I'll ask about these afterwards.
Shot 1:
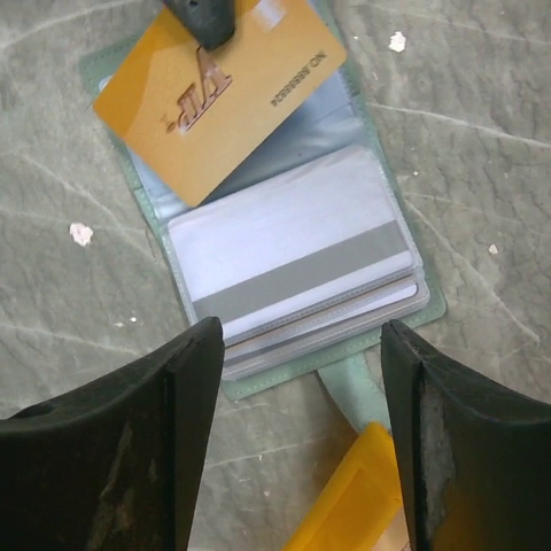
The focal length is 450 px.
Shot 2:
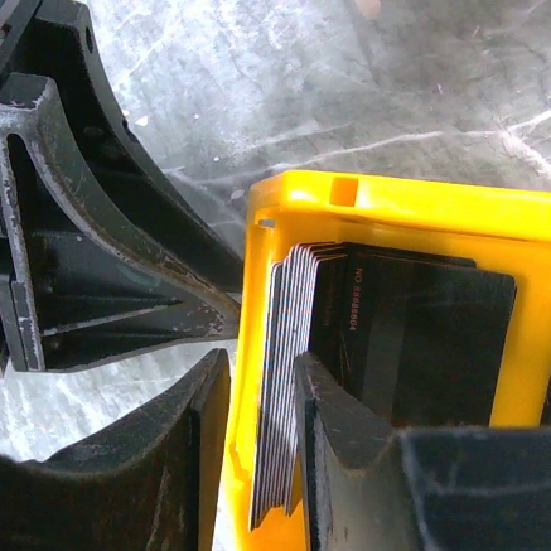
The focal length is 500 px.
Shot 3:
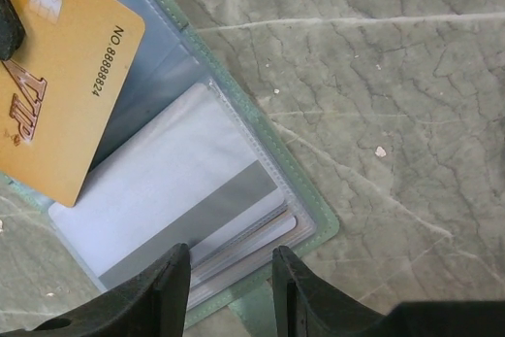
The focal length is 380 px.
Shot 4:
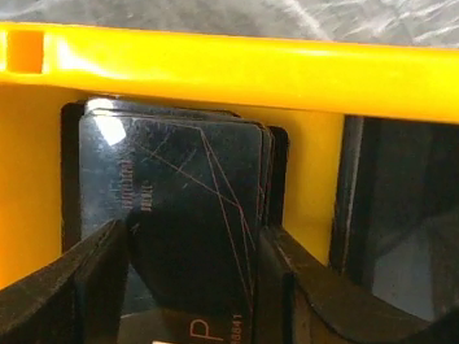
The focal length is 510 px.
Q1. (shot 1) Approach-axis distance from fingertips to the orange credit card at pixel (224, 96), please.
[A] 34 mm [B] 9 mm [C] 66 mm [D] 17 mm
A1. C

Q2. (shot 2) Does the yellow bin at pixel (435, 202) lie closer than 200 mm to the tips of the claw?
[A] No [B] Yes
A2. B

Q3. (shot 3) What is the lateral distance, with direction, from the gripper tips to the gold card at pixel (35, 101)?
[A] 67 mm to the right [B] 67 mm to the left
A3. B

